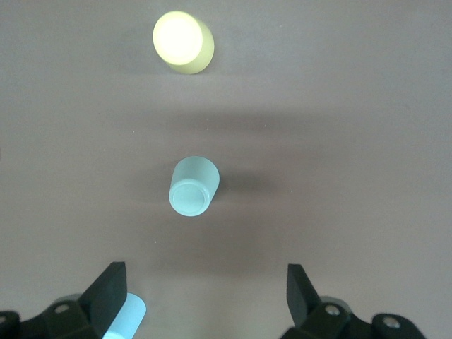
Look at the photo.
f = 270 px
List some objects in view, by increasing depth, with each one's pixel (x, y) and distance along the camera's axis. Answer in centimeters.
- pale yellow cylinder: [182, 40]; 30.6 cm
- light blue cylinder: [195, 181]; 36.5 cm
- light blue cylinder: [126, 322]; 48.5 cm

